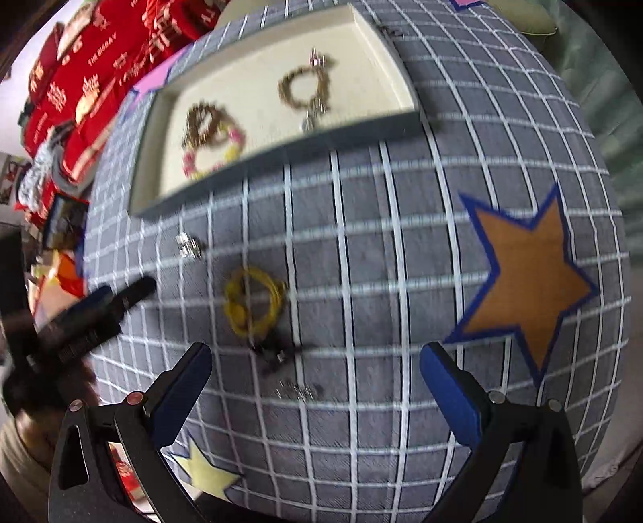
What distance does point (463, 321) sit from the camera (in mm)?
143

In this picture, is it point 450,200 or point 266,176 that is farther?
point 266,176

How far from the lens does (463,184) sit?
0.480 ft

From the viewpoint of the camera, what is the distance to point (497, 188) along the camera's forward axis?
13.8 centimetres

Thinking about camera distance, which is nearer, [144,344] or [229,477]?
[229,477]

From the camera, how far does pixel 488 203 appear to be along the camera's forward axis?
14.0cm

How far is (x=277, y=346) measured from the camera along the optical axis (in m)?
0.181

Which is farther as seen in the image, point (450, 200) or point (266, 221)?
point (266, 221)

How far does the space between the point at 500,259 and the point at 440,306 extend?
5.7 centimetres

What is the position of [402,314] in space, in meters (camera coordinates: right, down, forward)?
(0.058, 0.026, 0.156)

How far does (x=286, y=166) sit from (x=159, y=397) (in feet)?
0.594

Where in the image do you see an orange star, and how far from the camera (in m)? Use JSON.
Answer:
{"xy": [526, 282], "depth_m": 0.129}

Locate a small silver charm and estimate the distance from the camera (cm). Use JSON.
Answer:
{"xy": [188, 245], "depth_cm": 21.5}

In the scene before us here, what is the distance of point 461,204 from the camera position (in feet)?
0.481

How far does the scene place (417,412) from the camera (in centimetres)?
14.7

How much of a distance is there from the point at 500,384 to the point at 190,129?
0.357 meters

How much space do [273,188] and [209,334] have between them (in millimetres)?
138

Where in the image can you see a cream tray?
(282, 53)

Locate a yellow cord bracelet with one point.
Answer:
(253,301)

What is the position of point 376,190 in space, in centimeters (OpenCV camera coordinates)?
(4.4, -6.0, 16.5)

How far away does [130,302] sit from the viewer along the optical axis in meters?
0.140

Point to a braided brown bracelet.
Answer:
(306,85)
